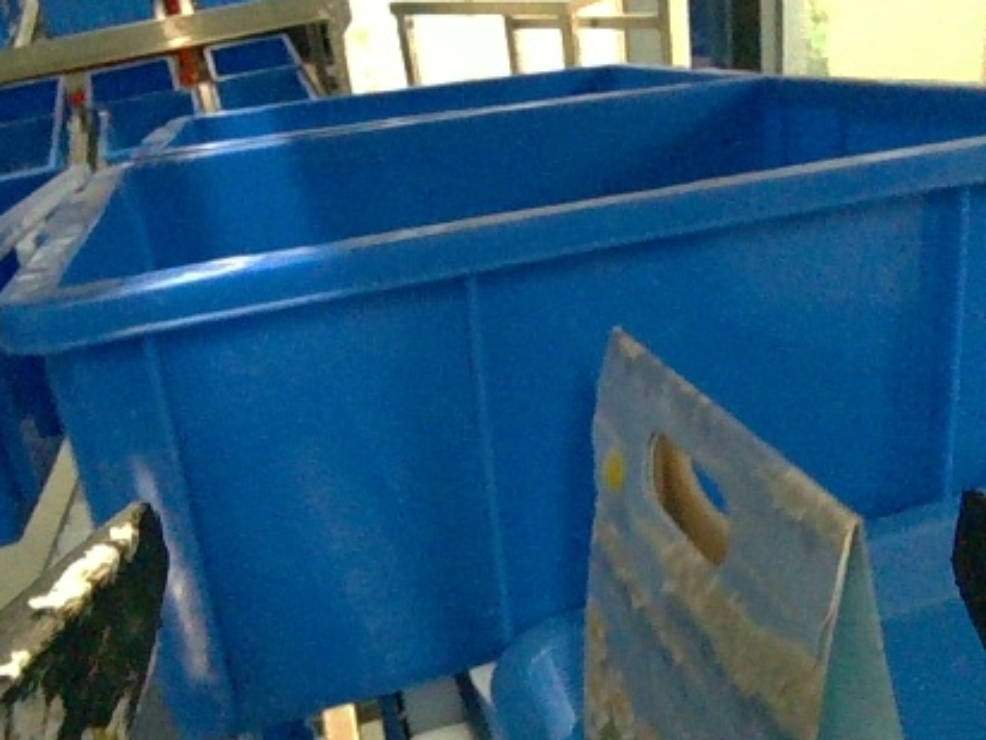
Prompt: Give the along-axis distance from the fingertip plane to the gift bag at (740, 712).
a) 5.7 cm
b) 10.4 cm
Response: a

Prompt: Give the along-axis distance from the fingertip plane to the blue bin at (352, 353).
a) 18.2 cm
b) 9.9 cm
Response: a

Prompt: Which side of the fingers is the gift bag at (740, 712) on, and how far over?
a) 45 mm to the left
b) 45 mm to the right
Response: b

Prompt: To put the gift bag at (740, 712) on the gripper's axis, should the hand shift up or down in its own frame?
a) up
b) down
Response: b

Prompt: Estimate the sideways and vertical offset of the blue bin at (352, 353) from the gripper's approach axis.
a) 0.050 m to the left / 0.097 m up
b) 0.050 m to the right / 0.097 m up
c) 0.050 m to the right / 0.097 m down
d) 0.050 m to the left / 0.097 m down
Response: d

